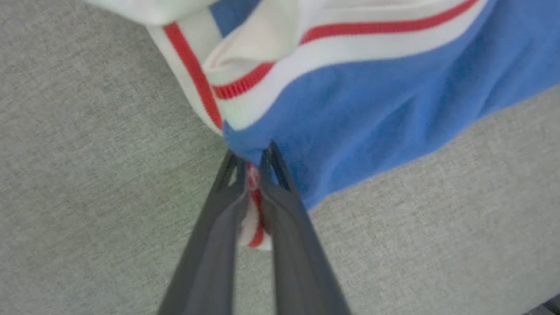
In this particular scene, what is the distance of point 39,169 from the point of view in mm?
109

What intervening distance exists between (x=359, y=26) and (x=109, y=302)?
16.3 centimetres

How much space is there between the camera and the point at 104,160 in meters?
0.111

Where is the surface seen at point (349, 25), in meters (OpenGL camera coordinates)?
(0.026, 0.049, -0.107)

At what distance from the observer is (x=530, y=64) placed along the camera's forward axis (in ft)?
0.408

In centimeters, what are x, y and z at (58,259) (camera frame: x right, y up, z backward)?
(-10.0, -4.7, -12.2)

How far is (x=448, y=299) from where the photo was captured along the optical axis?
164 mm

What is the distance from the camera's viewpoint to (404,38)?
112 mm

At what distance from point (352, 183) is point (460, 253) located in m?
0.069

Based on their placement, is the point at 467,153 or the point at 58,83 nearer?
the point at 58,83

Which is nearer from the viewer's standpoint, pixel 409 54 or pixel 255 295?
pixel 409 54

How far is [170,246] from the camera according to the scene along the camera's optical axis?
127 millimetres

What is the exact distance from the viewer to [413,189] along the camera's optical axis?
0.136 metres

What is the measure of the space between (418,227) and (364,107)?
64 millimetres

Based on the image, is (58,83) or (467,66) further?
(467,66)

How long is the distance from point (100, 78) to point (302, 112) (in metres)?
0.080

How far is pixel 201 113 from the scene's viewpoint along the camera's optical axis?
106mm

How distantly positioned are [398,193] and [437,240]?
34 millimetres

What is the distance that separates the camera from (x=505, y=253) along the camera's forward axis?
0.517 feet

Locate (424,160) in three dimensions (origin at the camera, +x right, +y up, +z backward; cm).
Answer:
(6.1, -0.1, -13.2)

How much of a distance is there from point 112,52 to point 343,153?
99mm
